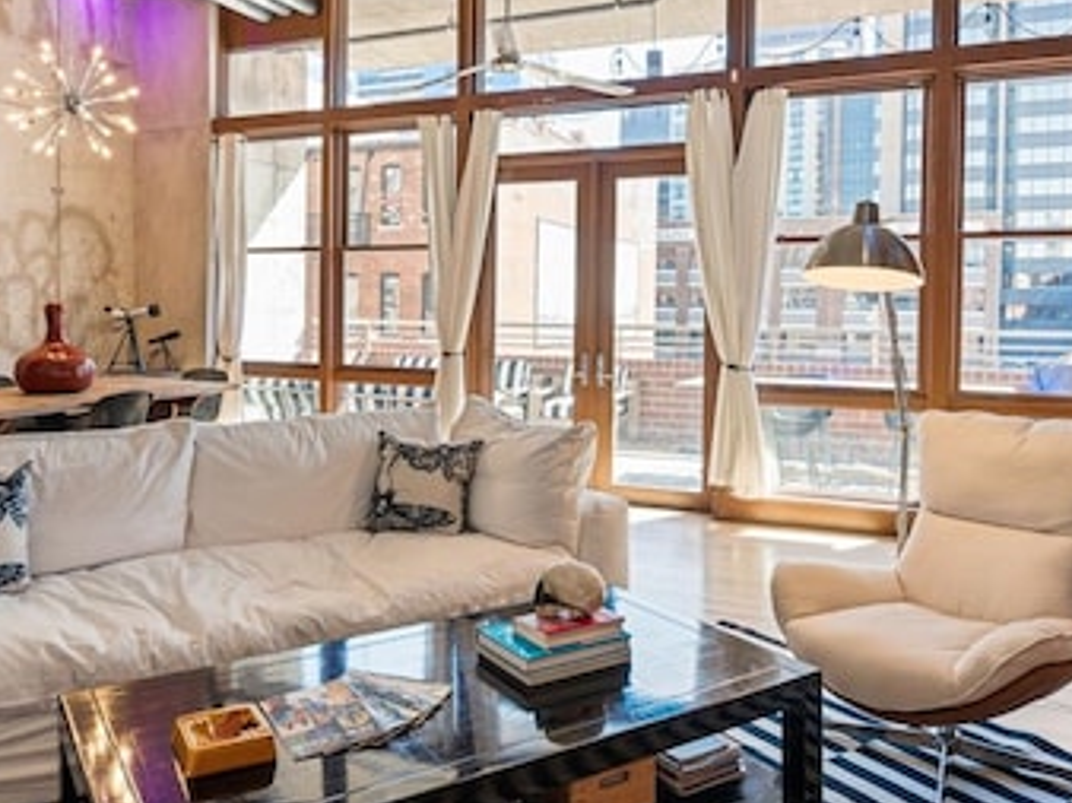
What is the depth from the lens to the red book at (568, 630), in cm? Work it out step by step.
Edge pixels: (512, 626), (623, 626)
Real span across the line of sight ≈ 26.5 cm
Span in the image = 623 - 512 = 111 px
Focal length ≈ 980 px
Depth = focal length * real span / span in the image = 980 * 26.5 / 111 = 234.0 cm
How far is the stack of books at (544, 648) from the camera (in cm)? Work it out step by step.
Edge pixels: (477, 651), (631, 649)
Real span across the line of sight ≈ 36.3 cm
Span in the image = sqrt((631 - 477)^2 + (651 - 649)^2) = 154 px
Depth = focal length * real span / span in the image = 980 * 36.3 / 154 = 231.0 cm
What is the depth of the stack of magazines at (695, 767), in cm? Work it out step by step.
Edge pixels: (658, 779), (742, 752)
Real span across the line of sight ≈ 21.5 cm
Span in the image = sqrt((742 - 658)^2 + (779 - 752)^2) = 88 px
Depth = focal length * real span / span in the image = 980 * 21.5 / 88 = 239.4 cm
